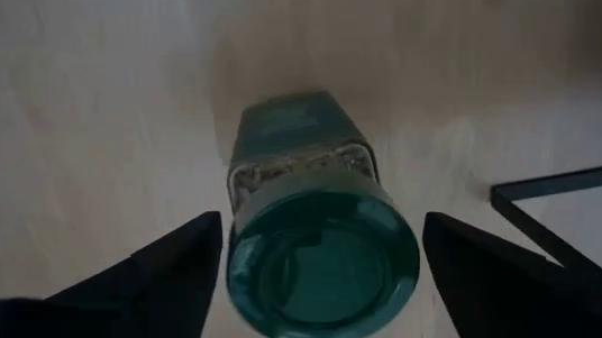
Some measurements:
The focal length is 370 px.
Ranking the spot at [290, 304] and the spot at [78, 116] by distance from the camera, which comes out farther?

The spot at [78, 116].

Give the depth of the spot at [33, 119] relative to the camera. Round it.

6 inches.

Quick one: the spot at [38, 21] nearer the lens than the spot at [343, 210]?

No.

What distance separates the spot at [291, 331] from the camera? Round it.

3 inches.

How far from the camera would you say the spot at [341, 249] is? Round it.

3 inches.

How far would I have to move to get from the spot at [341, 249] to the spot at [33, 119] in a straight line? Round it.

6 inches.

